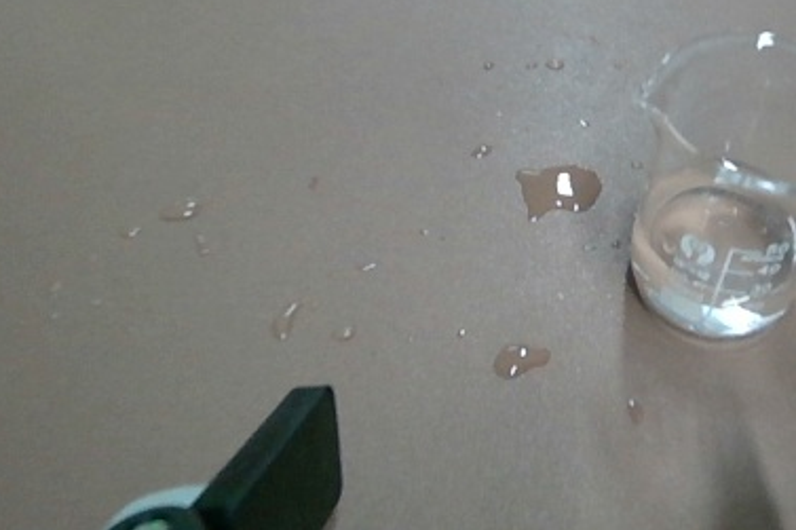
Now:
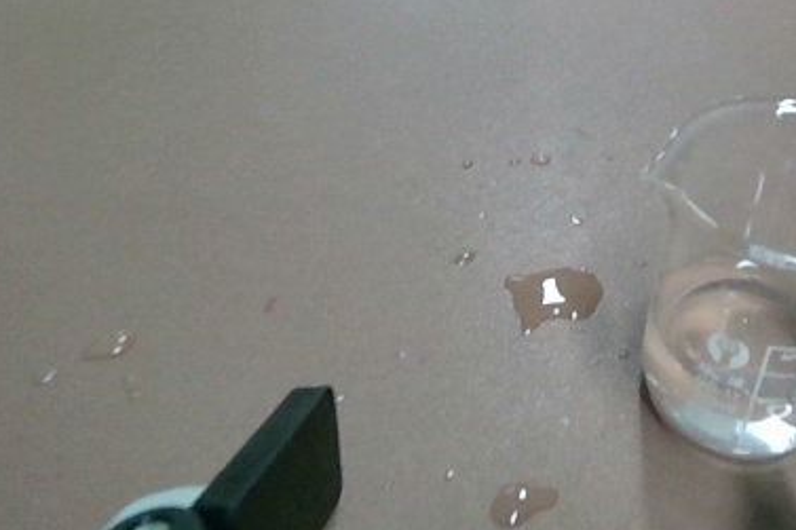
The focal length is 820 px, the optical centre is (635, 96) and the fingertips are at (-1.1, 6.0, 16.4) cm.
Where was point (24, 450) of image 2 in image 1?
[119, 289]
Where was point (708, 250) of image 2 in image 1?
[690, 163]
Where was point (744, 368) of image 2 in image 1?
[710, 265]
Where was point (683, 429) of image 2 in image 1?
[658, 309]
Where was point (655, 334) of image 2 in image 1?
[640, 230]
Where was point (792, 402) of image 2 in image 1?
[751, 294]
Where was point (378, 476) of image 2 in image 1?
[402, 329]
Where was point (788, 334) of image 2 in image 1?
[757, 236]
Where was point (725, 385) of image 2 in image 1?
[694, 277]
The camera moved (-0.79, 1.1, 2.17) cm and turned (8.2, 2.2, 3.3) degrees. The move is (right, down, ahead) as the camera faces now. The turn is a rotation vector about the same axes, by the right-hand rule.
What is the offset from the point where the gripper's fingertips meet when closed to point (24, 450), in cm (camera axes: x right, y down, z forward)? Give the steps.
Match in image 1: (119, 289)
Lens distortion: small
Corrected for the turn = (119, 289) rotated by (-8.2, -2.2, -3.3) degrees = (63, 458)
Shift in x = 63 − 24 = 39 px
Pixels from centre = 63 − 635 = -572 px
Depth = (focal length × move right − pixels from centre × move ahead) / shift = (820 × (-0.79) − (-572) × 2.17) / 39 = (-647.8 − (-1241.24)) / 39 = 593.44 / 39 = 15.2 cm
Right of the camera ≈ -11.5 cm
Down from the camera ≈ 6.7 cm
Offset = (right, down, depth) − fingertips = (-11.5, 6.7, 15.2) − (-1.1, 6.0, 16.4) = (-10.4, 0.7, -1.2) cm
Would the fingertips close on that exact spot? no
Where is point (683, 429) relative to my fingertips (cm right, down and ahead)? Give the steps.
Match in image 1: (658, 309)
Lens distortion: small
Corrected for the turn = (658, 309) rotated by (-8.2, -2.2, -3.3) degrees = (643, 439)
Shift in x = 643 − 683 = -40 px
Pixels from centre = 643 − 635 = 8 px
Depth = (focal length × move right − pixels from centre × move ahead) / shift = (820 × (-0.79) − 8 × 2.17) / (-40) = (-647.8 − 17.36) / (-40) = -665.16 / (-40) = 16.6 cm
Right of the camera = (x − centre x) × depth / focal length = (683 − 635) × 16.6 / 820 = 1.0 cm
Down from the camera = (y − centre y) × depth / focal length = (429 − 96) × 16.6 / 820 = 6.7 cm
Offset = (right, down, depth) − fingertips = (1.0, 6.7, 16.6) − (-1.1, 6.0, 16.4) = (2.1, 0.7, 0.2) cm
Would the fingertips close on that exact spot? maybe
